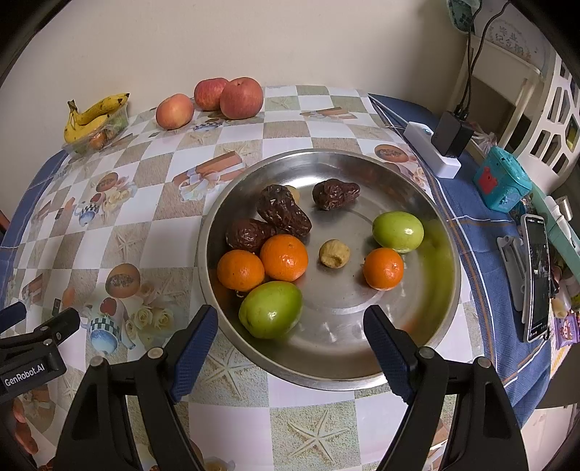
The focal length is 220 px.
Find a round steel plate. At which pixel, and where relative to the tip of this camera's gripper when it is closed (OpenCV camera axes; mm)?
(344, 308), offset (45, 13, 49)

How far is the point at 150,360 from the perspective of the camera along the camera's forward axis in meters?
0.063

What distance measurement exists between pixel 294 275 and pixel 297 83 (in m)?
0.457

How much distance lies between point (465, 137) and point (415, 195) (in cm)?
15.4

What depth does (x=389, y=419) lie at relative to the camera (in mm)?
127

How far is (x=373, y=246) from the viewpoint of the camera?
0.208 m

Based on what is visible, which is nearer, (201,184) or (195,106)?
(201,184)

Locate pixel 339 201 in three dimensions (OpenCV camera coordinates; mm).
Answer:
(50, -46, 211)

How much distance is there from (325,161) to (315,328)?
0.175 m

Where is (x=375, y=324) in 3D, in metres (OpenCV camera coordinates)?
(0.040, 0.035, 0.094)

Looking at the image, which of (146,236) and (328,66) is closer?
(146,236)

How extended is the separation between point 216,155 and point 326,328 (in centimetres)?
24.5

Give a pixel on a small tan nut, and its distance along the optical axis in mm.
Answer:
[334,253], 181 mm

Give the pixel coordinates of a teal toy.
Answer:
(502, 183)

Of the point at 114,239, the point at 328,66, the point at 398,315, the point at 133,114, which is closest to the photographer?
the point at 398,315

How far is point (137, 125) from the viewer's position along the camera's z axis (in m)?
0.361

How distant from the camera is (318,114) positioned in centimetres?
34.1

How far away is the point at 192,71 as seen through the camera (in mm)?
342

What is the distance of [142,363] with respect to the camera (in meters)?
0.060

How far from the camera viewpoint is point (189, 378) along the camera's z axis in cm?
7.0

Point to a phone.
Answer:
[536,286]
